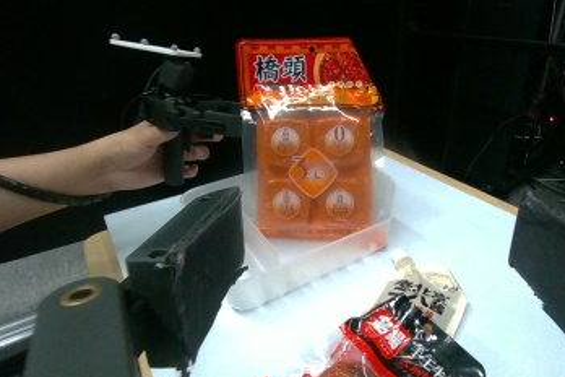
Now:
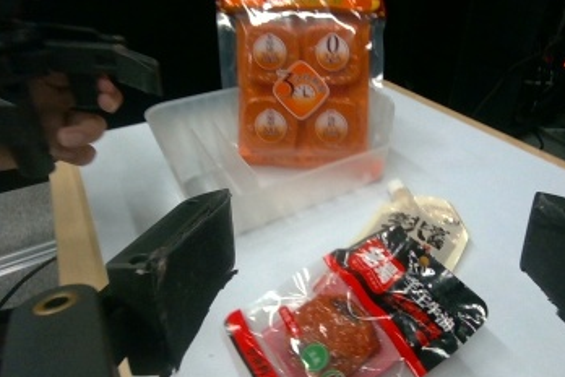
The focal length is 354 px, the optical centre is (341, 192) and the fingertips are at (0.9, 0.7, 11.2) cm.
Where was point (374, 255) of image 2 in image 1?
[383, 323]
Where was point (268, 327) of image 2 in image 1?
out of view
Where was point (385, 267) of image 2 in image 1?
[394, 334]
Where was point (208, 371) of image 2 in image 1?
out of view
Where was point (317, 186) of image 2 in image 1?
[329, 257]
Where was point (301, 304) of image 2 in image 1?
[321, 371]
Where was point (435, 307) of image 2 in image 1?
[440, 370]
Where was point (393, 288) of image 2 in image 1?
[402, 353]
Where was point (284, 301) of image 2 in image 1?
[306, 368]
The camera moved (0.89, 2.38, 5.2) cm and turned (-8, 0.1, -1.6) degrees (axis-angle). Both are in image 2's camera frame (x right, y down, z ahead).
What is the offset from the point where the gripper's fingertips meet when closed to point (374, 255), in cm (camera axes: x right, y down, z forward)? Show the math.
Same point in image 1: (383, 323)
Lens distortion: small
Corrected for the turn = (383, 323) rotated by (8, -0.1, 1.6) degrees = (378, 270)
Disparity in y = 270 - 255 = 15 px
Pixels from centre = 270 - 192 = 78 px
Depth = (focal length * move down - pixels from centre * move ahead) / disparity = (354 * 2.38 - 78 * 5.2) / 15 = (842.52 - 405.6) / 15 = 436.92 / 15 = 29.1 cm
Right of the camera = (x - centre x) * depth / focal length = (374 - 341) * 29.1 / 354 = 2.7 cm
Down from the camera = (y - centre y) * depth / focal length = (255 - 192) * 29.1 / 354 = 5.2 cm
Offset = (right, down, depth) - fingertips = (2.7, 5.2, 29.1) - (0.9, 0.7, 11.2) = (1.8, 4.5, 17.9) cm
Between the fingers? no
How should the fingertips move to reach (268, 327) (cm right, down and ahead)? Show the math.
Same point in image 1: out of view, so can't triangulate
Estimated depth: about 25.3 cm
Right of the camera = (x - centre x) * depth / focal length = (268 - 341) * 25.3 / 354 = -5.2 cm
Down from the camera = (y - centre y) * depth / focal length = (327 - 192) * 25.3 / 354 = 9.6 cm
Offset = (right, down, depth) - fingertips = (-5.2, 9.6, 25.3) - (0.9, 0.7, 11.2) = (-6.1, 8.9, 14.1) cm
Between the fingers? no
